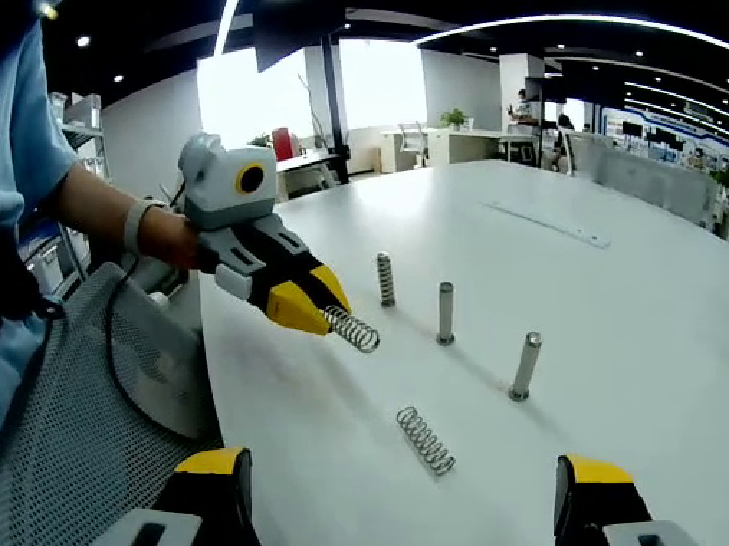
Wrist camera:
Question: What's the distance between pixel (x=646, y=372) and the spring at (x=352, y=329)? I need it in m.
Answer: 0.269 m

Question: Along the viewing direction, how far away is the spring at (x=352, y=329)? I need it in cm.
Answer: 19.8 cm

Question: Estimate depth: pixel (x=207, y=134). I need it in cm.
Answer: 21.2 cm

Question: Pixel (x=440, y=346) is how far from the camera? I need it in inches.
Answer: 10.4 in

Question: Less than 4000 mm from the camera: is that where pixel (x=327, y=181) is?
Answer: Yes

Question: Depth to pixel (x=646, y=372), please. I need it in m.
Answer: 0.178 m

